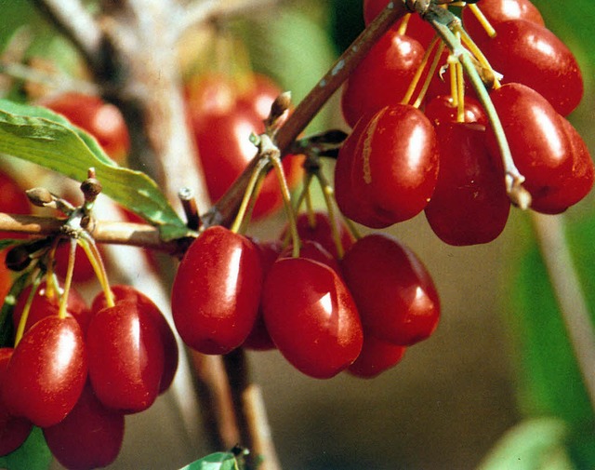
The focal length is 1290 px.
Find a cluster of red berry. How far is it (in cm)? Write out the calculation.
Position in the image: (306, 298)
Edges: (174, 288), (438, 307)
Span in the image = sqrt((438 - 174)**2 + (307 - 288)**2) = 265 px
Actual span ~ 3.6 cm
Distance from the camera = focal length * actual span / span in the image = 1290 * 3.6 / 265 = 17.5 cm
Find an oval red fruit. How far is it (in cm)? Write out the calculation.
Position in the image: (311, 316)
Edges: (281, 259), (339, 371)
Span in the image = sqrt((339 - 281)**2 + (371 - 259)**2) = 126 px
Actual span ~ 1.7 cm
Distance from the camera = focal length * actual span / span in the image = 1290 * 1.7 / 126 = 17.4 cm
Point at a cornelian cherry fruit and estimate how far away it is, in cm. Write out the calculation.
Position in the image: (217, 291)
Edges: (206, 353), (227, 229)
Span in the image = sqrt((227 - 206)**2 + (353 - 229)**2) = 126 px
Actual span ~ 1.7 cm
Distance from the camera = focal length * actual span / span in the image = 1290 * 1.7 / 126 = 17.4 cm
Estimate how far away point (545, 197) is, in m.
0.161
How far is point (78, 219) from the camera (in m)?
0.181
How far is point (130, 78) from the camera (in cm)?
24.7
